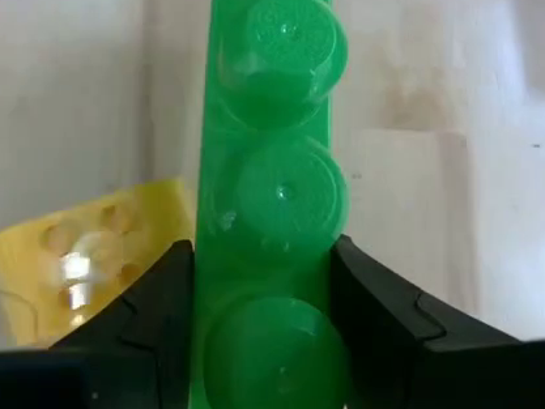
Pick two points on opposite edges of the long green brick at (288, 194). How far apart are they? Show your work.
Real span ≈ 3.0 cm
Opposite edges: (198, 194), (346, 194)
Span in pixels = 346 - 198 = 148 px
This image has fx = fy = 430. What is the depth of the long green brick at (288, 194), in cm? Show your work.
Distance from the camera = focal length · real span / span in pixels = 430 · 3.0 / 148 = 8.7 cm
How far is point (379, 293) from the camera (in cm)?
7.4
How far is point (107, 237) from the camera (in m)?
0.119
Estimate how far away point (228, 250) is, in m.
0.085
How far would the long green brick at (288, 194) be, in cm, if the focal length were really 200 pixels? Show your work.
Distance from the camera = focal length · real span / span in pixels = 200 · 3.0 / 148 = 4.1 cm
